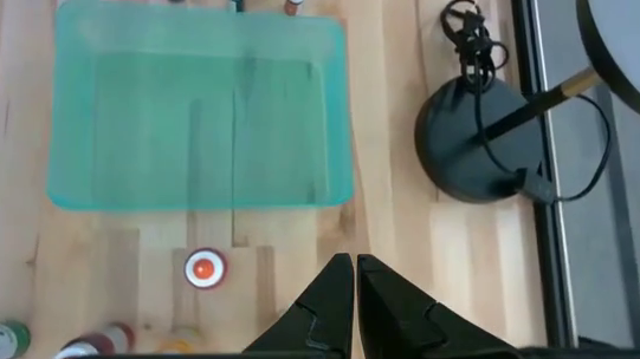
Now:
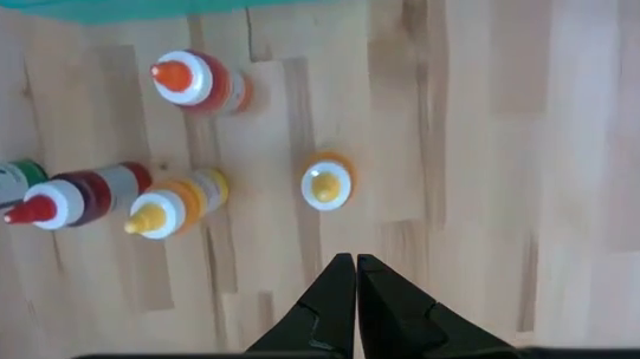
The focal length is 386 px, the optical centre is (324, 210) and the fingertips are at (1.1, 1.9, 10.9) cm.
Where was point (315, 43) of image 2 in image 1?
[280, 236]
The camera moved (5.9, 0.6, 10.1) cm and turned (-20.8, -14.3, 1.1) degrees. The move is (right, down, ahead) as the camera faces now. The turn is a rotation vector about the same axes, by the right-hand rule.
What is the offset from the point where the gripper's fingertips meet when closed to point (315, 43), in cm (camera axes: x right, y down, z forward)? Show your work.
Same point in image 1: (280, 236)
Lens distortion: small
With the camera's turn undone = (280, 236) rotated by (20.8, 14.3, -1.1) degrees = (377, 91)
Parallax in x = 377 - 315 = 62 px
Pixels from centre = 377 - 324 = 53 px
Depth = (focal length * move right - pixels from centre * move ahead) / parallax = (386 * 5.9 - 53 * 10.1) / 62 = (2277.4 - 535.3) / 62 = 1742.1 / 62 = 28.1 cm
Right of the camera ≈ -0.6 cm
Down from the camera ≈ -12.3 cm
Offset = (right, down, depth) - fingertips = (-0.6, -12.3, 28.1) - (1.1, 1.9, 10.9) = (-1.7, -14.2, 17.2) cm
Is that point where the fingertips would close? no
